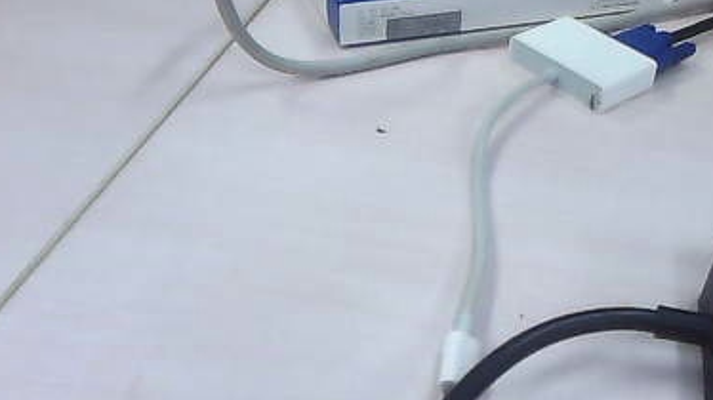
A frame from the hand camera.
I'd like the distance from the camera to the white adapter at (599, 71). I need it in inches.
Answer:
15.5 inches
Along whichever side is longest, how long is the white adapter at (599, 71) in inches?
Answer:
2.5 inches
